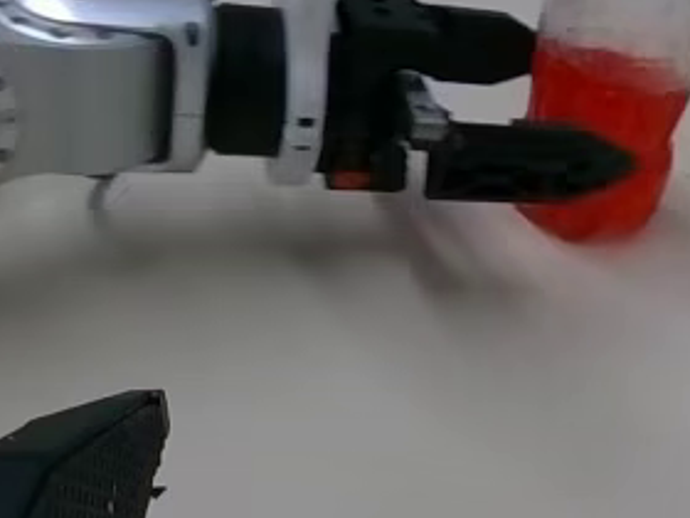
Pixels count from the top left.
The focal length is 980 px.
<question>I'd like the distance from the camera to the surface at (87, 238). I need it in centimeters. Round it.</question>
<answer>36 cm.</answer>
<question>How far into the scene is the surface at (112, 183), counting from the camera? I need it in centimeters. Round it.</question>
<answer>39 cm.</answer>
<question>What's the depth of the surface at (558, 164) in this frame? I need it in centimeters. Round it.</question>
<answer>34 cm.</answer>
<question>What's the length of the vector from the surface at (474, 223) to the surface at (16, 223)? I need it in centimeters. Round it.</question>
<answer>18 cm.</answer>
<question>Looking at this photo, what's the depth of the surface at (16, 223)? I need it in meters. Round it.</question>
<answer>0.37 m.</answer>
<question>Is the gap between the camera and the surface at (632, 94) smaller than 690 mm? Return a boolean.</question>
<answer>True</answer>
